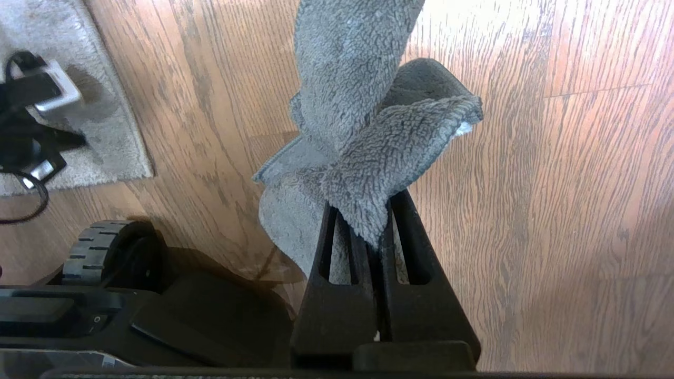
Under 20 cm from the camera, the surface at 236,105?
no

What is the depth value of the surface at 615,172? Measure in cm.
46.5 cm

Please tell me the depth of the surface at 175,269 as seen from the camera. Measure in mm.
556 mm

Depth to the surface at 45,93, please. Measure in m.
0.349 m

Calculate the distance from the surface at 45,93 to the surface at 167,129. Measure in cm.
13.0 cm

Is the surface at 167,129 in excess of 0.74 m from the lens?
no

